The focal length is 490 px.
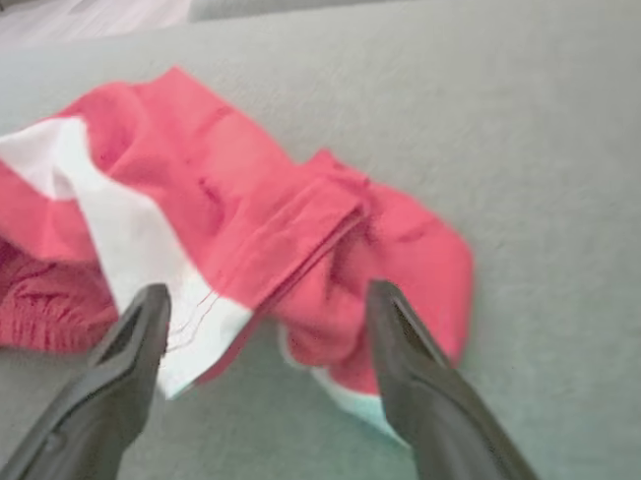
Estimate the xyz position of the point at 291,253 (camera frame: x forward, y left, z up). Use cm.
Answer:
(15.4, 0.9, -0.4)

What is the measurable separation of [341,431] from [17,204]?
156mm

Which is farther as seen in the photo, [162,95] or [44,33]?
[44,33]

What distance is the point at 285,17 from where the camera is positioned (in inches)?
16.59

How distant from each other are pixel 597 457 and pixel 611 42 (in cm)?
24.6

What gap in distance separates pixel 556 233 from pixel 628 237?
0.025 meters

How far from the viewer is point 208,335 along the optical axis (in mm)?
141

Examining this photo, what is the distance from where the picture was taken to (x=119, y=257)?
0.486ft

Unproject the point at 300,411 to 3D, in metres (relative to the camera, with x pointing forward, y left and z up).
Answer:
(0.179, 0.007, -0.064)

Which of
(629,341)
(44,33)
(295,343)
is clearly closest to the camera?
(295,343)

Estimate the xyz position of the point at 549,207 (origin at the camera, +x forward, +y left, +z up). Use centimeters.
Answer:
(21.9, -9.7, 1.4)

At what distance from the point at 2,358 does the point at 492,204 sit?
0.241m

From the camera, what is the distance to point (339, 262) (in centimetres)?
16.9

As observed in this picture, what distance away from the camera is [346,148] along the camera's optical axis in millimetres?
266

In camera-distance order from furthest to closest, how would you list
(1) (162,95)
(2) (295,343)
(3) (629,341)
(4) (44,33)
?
(4) (44,33) > (1) (162,95) > (3) (629,341) > (2) (295,343)

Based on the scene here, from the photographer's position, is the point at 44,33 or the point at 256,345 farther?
the point at 44,33

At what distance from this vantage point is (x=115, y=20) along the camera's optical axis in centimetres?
159.8

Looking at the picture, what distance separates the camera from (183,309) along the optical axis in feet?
0.486

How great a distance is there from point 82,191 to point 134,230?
24 millimetres

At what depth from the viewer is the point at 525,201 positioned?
0.223 meters

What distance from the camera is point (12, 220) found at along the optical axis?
181 millimetres

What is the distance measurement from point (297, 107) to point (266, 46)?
107mm

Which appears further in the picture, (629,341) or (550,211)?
(550,211)
